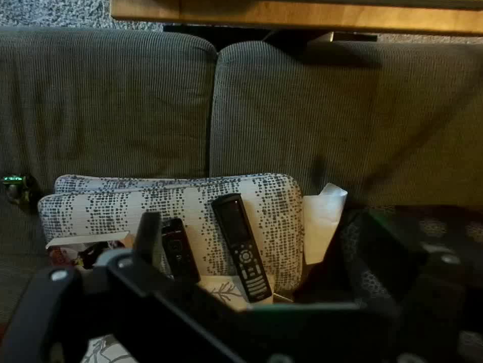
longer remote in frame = Yes.
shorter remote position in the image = (180, 248)
